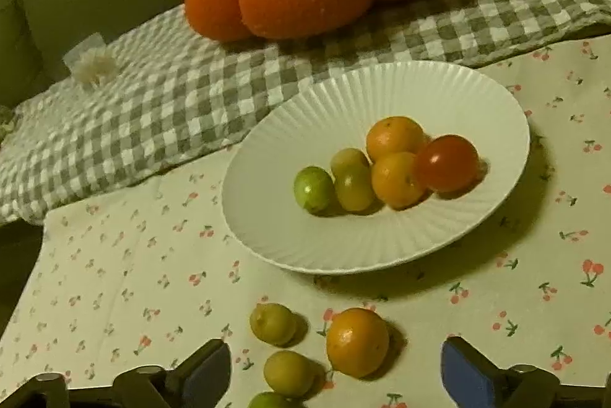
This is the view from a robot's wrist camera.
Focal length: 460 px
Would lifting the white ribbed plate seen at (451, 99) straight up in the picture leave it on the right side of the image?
Yes.
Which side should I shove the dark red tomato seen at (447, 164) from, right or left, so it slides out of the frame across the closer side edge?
Left.
